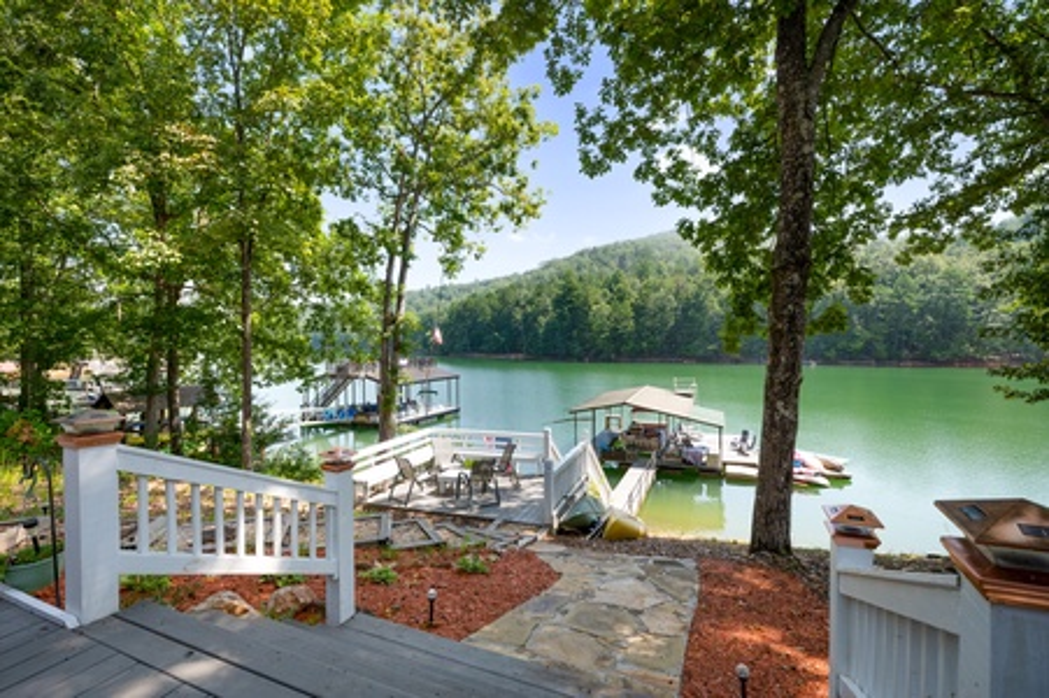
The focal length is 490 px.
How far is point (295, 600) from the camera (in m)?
3.140
